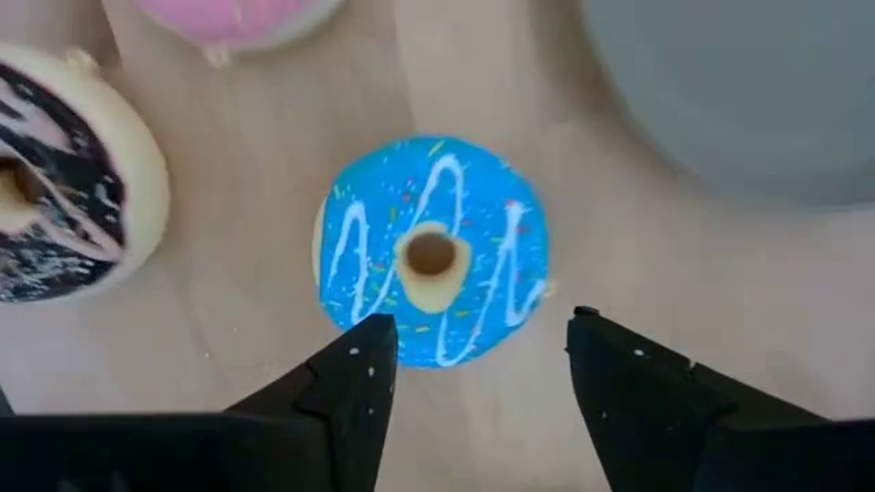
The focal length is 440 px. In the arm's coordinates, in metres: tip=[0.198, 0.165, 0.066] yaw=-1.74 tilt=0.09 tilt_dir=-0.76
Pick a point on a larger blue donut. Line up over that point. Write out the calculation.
Larger blue donut: at (431, 253)
Going straight down, the gripper lands at: (461, 261)
Error right in the picture: about -0.010 m
Error up in the picture: about 0.001 m
Picture right, in the arm's axes = (cos(yaw), sin(yaw)) = (cos(-1.74), sin(-1.74)) = (-0.168, -0.986)
Picture up, in the arm's axes = (-sin(yaw), cos(yaw)) = (0.986, -0.168)
Move = error right * picture right + error up * picture up = -0.010 * (-0.168, -0.986) + 0.001 * (0.986, -0.168) = (0.003, 0.010) m
Target = tip + move = (0.198, 0.165) + (0.003, 0.010) = (0.201, 0.175) m
Length of the move = sqrt(0.003^2 + 0.010^2) = 0.010 m
Lined up already (within 0.02 m)? 0.010 < 0.02, so yes
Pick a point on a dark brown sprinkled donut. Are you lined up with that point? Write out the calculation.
Dark brown sprinkled donut: at (49, 178)
Going straight down, the gripper lands at: (461, 261)
Error right in the picture: about -0.134 m
Error up in the picture: about 0.031 m
Picture right, in the arm's axes = (cos(yaw), sin(yaw)) = (cos(-1.74), sin(-1.74)) = (-0.168, -0.986)
Picture up, in the arm's axes = (-sin(yaw), cos(yaw)) = (0.986, -0.168)
Move = error right * picture right + error up * picture up = -0.134 * (-0.168, -0.986) + 0.031 * (0.986, -0.168) = (0.053, 0.127) m
Target = tip + move = (0.198, 0.165) + (0.053, 0.127) = (0.251, 0.292) m
Length of the move = sqrt(0.053^2 + 0.127^2) = 0.138 m
Lined up (within 0.02 m)? 0.138 >= 0.02, so no
